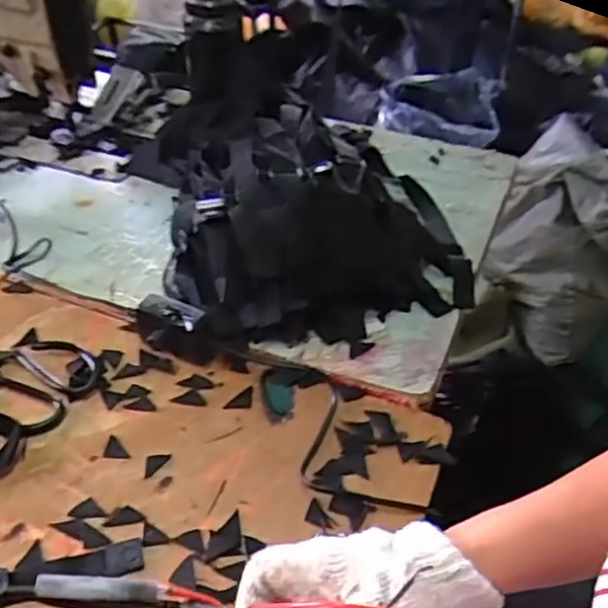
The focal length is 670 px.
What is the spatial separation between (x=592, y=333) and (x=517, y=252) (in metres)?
0.281

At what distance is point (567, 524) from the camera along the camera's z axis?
0.382m

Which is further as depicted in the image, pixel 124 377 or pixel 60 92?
pixel 60 92

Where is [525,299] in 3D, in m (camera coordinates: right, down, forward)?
(0.523, -0.010, 1.565)

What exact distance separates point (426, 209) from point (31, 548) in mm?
565

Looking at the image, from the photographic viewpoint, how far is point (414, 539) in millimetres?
374

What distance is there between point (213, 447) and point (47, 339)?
0.707ft

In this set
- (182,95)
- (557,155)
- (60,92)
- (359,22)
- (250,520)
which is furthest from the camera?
(359,22)

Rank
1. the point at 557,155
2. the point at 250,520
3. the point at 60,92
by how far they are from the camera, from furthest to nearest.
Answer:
the point at 557,155 > the point at 60,92 > the point at 250,520

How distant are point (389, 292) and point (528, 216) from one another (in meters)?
0.958

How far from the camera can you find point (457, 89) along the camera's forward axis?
1.665m

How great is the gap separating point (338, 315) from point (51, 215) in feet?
1.227

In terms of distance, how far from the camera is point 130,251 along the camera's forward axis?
0.769m

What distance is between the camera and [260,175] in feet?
2.180

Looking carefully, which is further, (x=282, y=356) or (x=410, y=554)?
(x=282, y=356)

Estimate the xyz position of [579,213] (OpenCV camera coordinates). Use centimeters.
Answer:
(60.5, -19.8, 145.9)

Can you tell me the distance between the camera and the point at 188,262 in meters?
0.698

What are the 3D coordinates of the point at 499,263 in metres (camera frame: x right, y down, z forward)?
(0.457, -0.095, 1.551)

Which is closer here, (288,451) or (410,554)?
(410,554)

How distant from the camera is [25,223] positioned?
802mm

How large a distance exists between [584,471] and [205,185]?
1.603ft

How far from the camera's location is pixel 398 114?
1535mm

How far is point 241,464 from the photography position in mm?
568
